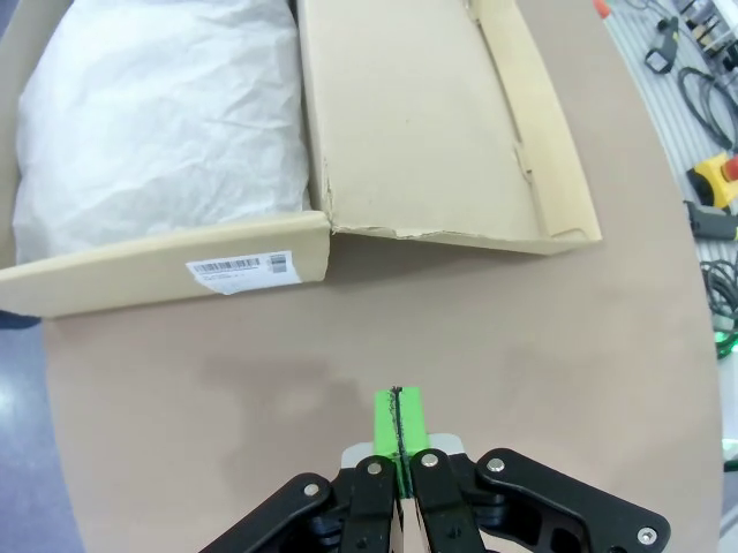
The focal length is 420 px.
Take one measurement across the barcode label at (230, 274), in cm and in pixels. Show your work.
Actual size ≈ 5.3 cm
Edges: (194, 279), (294, 268)
Size in the image = √((294 - 194)² + (279 - 268)²) = 101 px
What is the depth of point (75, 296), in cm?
19.7
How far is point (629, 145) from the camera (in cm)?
35.3
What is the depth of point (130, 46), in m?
0.189
